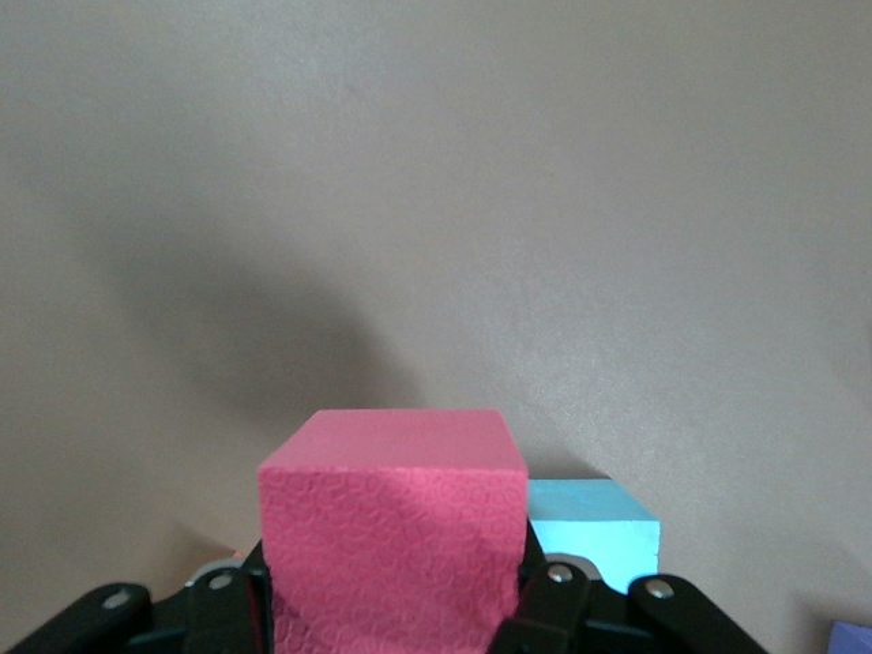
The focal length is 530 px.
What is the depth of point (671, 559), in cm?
28.5
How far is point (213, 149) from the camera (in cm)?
27.0
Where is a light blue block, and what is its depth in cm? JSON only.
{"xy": [589, 518], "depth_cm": 22.4}
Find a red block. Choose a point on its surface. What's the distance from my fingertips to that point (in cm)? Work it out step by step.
Where the fingertips would meet: at (404, 521), depth ~ 16.4 cm
Red block: at (395, 510), depth ~ 11.3 cm
Ahead = object depth - fingertip depth = 11.3 - 16.4 = -5.1 cm
Right of the fingertips ~ 0.2 cm
Down from the fingertips ~ -2.1 cm
Distance = sqrt(ahead**2 + right**2 + down**2) = sqrt((-5.1)**2 + 0.2**2 + (-2.1)**2) = 5.5 cm
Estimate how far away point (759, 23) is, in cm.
27.6
